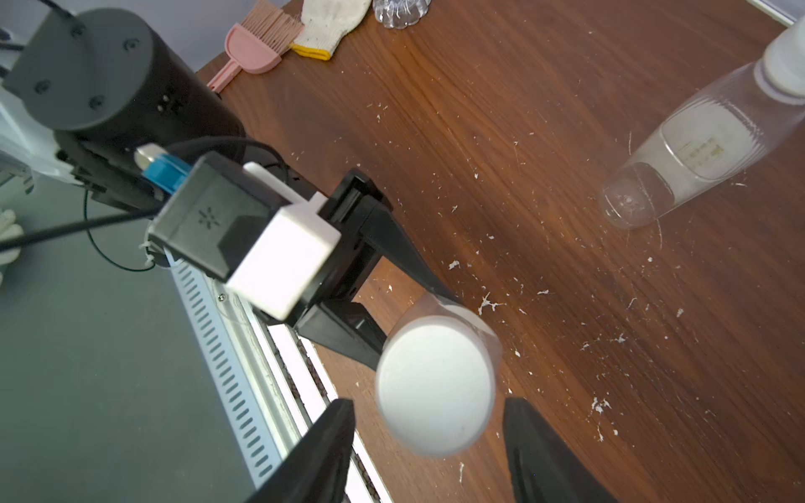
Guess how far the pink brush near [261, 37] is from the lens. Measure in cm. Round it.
about 47 centimeters
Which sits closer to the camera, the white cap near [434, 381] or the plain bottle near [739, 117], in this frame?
the white cap
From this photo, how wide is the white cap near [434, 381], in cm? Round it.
about 4 centimeters
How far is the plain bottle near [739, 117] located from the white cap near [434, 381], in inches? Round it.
about 10 inches
